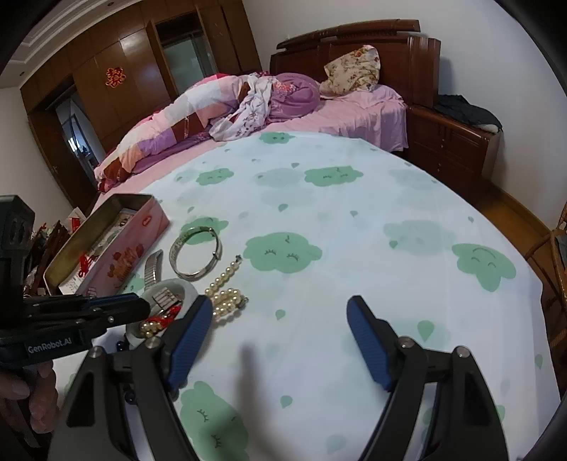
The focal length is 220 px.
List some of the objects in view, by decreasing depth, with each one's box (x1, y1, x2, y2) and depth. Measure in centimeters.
purple blanket: [132, 131, 212, 174]; 99.5 cm
floral pillow: [320, 45, 380, 96]; 96.7 cm
silver bangle bracelet: [169, 227, 222, 282]; 23.0 cm
pearl necklace: [204, 255, 248, 321]; 16.2 cm
white bowl: [125, 278, 198, 349]; 16.1 cm

